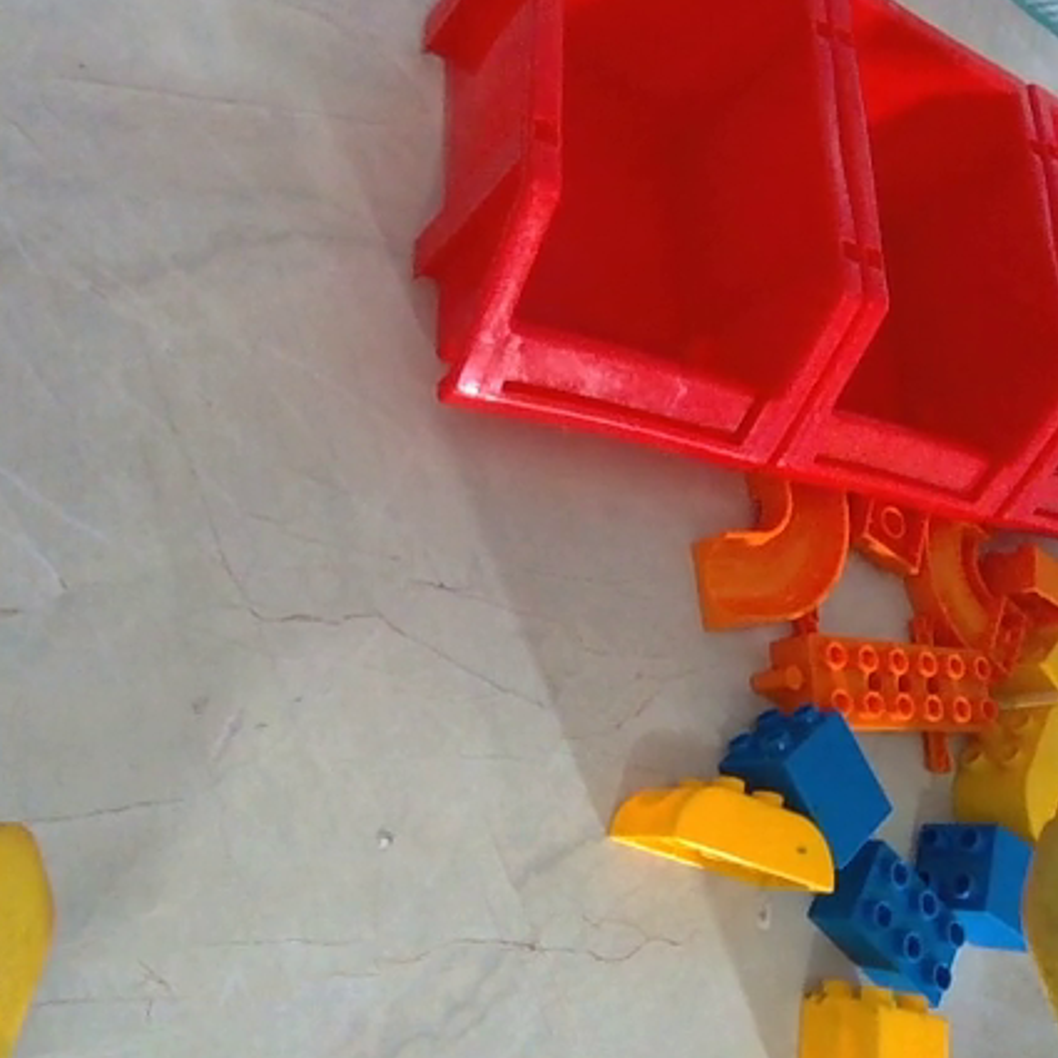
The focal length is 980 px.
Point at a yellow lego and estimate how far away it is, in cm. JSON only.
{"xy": [708, 825], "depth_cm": 27.8}
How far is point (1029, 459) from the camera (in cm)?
37.4
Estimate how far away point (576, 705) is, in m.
0.303
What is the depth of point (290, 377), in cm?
28.3
